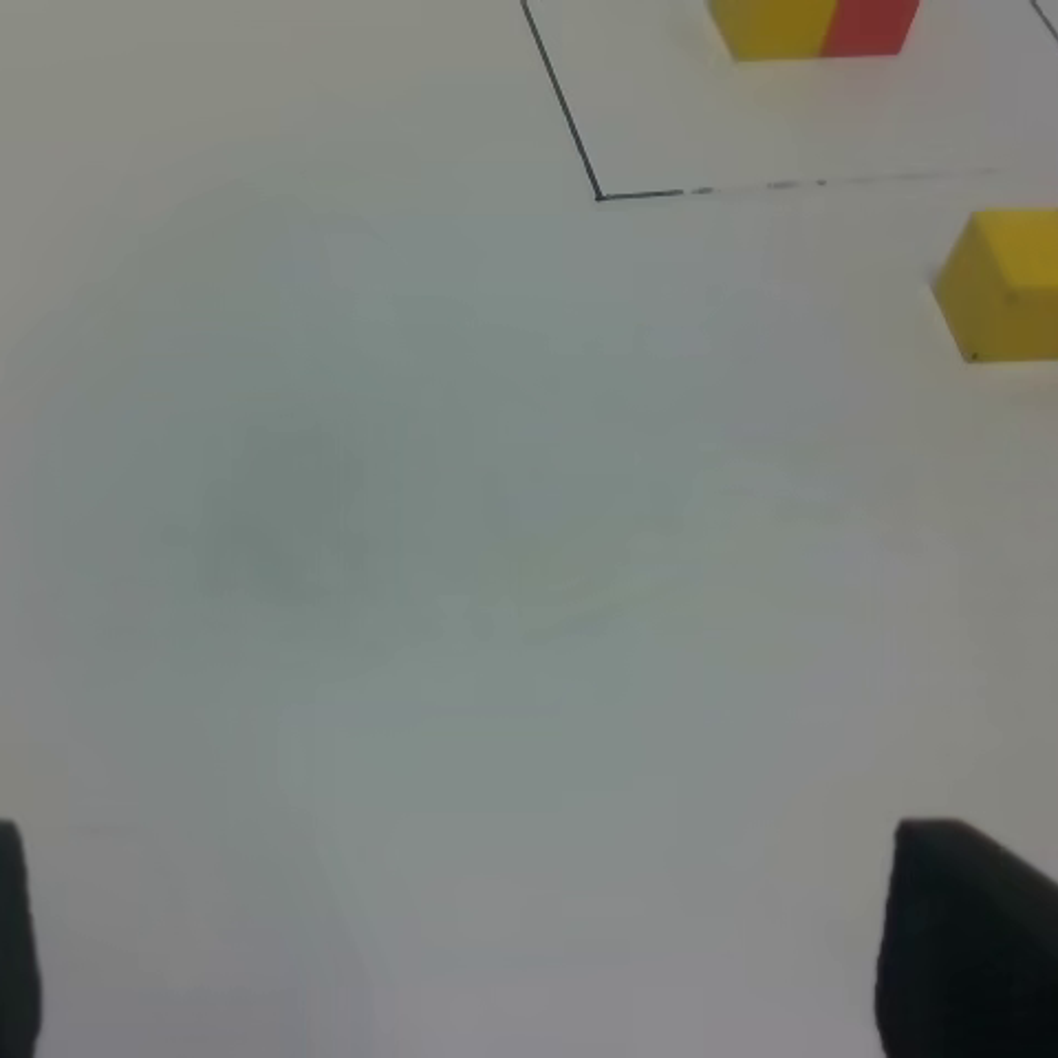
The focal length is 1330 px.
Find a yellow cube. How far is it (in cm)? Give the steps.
Position in the image: (1028, 285)
Opposite edges: (1022, 208), (1029, 360)
Size in the image = √((1029 − 1022)² + (360 − 208)²) = 152 px
Physical size ≈ 5.2 cm
Depth = focal length × physical size ÷ size in the image = 1330 × 5.2 ÷ 152 = 45.5 cm
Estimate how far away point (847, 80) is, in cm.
56.5
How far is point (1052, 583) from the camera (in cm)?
41.4
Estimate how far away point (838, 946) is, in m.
0.339
